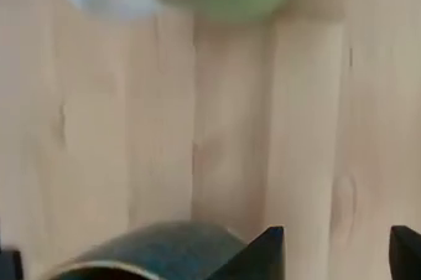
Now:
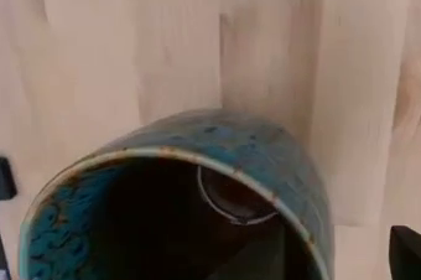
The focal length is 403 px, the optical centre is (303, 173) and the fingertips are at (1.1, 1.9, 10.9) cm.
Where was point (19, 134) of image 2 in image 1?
[32, 232]
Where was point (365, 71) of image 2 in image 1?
[305, 189]
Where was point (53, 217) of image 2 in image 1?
out of view
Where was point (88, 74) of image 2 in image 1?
[91, 187]
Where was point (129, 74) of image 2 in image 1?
[121, 189]
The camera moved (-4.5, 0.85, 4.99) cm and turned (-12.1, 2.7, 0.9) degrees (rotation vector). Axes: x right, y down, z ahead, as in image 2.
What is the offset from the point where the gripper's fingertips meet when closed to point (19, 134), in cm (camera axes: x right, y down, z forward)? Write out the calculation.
Same point in image 1: (32, 232)
Lens distortion: small, but the point shifts too little to triangulate reliably
Estimated depth ≈ 24.7 cm
Right of the camera ≈ -17.6 cm
Down from the camera ≈ -2.4 cm
Offset = (right, down, depth) - fingertips = (-17.6, -2.4, 24.7) - (1.1, 1.9, 10.9) = (-18.7, -4.3, 13.8) cm
Between the fingers? no
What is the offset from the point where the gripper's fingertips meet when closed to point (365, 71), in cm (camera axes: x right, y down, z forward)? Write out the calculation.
Same point in image 1: (305, 189)
Lens distortion: small
Without the rotation = (305, 189) rotated by (12.1, -2.7, -0.9) degrees = (285, 103)
Parallax in x = 285 - 365 = -80 px
Pixels from centre = 285 - 303 = -18 px
Depth = (focal length × move right - pixels from centre × move ahead) / parallax = (403 × (-4.5) - (-18) × 4.99) / (-80) = (-1813.5 - (-89.82)) / (-80) = -1723.68 / (-80) = 21.5 cm
Right of the camera = (x - centre x) × depth / focal length = (365 - 303) × 21.5 / 403 = 3.3 cm
Down from the camera = (y - centre y) × depth / focal length = (71 - 173) × 21.5 / 403 = -5.4 cm
Offset = (right, down, depth) - fingertips = (3.3, -5.4, 21.5) - (1.1, 1.9, 10.9) = (2.2, -7.3, 10.6) cm
Between the fingers? no
